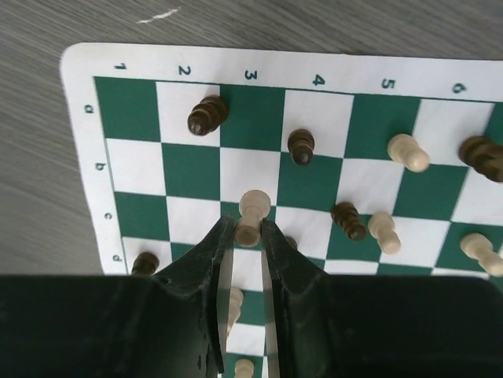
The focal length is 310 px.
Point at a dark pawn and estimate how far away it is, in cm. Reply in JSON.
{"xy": [208, 114], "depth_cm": 14.7}
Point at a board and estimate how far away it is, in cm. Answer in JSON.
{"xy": [159, 183], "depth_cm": 20.2}
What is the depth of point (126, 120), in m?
0.19
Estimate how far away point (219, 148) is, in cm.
18.7
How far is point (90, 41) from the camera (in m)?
0.17
